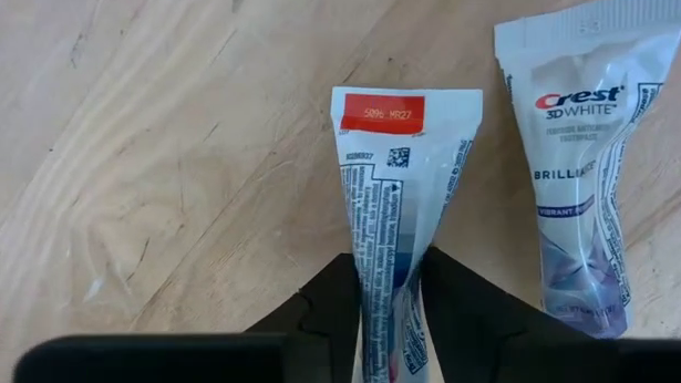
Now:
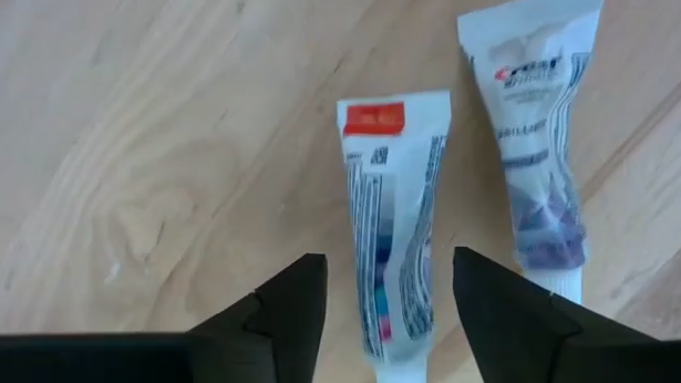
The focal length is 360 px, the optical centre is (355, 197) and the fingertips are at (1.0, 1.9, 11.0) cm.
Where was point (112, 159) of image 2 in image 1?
[93, 167]
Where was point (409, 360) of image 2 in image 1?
out of view
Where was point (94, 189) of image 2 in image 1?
[71, 197]
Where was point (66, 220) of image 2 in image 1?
[41, 229]
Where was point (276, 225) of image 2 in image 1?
[270, 251]
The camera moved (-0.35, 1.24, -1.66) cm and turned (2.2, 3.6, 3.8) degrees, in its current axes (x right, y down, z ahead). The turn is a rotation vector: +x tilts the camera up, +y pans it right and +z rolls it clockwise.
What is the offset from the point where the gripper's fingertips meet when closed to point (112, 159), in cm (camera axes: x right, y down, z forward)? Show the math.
In image 1: (93, 167)
Lens distortion: small
With the camera's turn undone = (93, 167) rotated by (-2.2, -3.6, -3.8) degrees = (56, 199)
Shift in x = 56 - 112 = -56 px
Pixels from centre = 56 - 355 = -299 px
Depth = (focal length × move right - pixels from centre × move ahead) / shift = (360 × (-0.35) - (-299) × (-1.66)) / (-56) = (-126 - 496.34) / (-56) = -622.34 / (-56) = 11.1 cm
Right of the camera = (x - centre x) × depth / focal length = (112 - 355) × 11.1 / 360 = -7.5 cm
Down from the camera = (y - centre y) × depth / focal length = (159 - 197) × 11.1 / 360 = -1.2 cm
Offset = (right, down, depth) - fingertips = (-7.5, -1.2, 11.1) - (1.0, 1.9, 11.0) = (-8.5, -3.1, 0.1) cm
Would the fingertips close on that exact spot? no
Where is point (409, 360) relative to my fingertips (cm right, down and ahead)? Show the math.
In image 1: out of view, so can't triangulate
Depth ≈ 11.3 cm
Right of the camera = (x - centre x) × depth / focal length = (409 - 355) × 11.3 / 360 = 1.7 cm
Down from the camera = (y - centre y) × depth / focal length = (360 - 197) × 11.3 / 360 = 5.1 cm
Offset = (right, down, depth) - fingertips = (1.7, 5.1, 11.3) - (1.0, 1.9, 11.0) = (0.7, 3.2, 0.3) cm
Would the fingertips close on that exact spot? no
